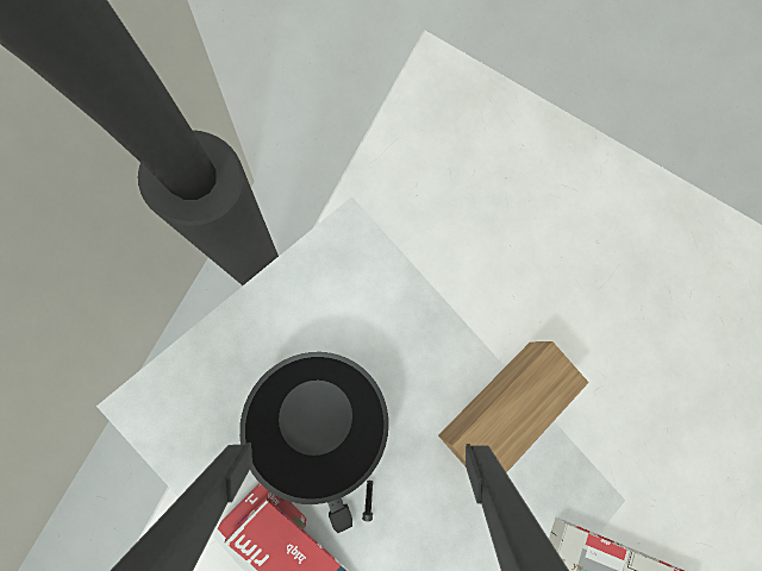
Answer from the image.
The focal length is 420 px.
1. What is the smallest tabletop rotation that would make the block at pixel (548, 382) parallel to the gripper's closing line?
42 deg
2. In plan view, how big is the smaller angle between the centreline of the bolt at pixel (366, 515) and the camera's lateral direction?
86 deg
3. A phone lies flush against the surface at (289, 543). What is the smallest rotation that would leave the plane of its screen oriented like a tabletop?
13 deg
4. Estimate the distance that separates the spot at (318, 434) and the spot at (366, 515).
8.1 cm
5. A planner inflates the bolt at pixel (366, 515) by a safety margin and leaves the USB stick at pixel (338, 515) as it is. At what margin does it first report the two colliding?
0.9 cm
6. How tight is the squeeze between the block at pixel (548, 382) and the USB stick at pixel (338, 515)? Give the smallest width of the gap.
10.1 cm
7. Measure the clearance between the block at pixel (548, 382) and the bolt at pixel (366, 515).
7.2 cm
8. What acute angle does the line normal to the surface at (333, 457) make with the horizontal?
38 deg
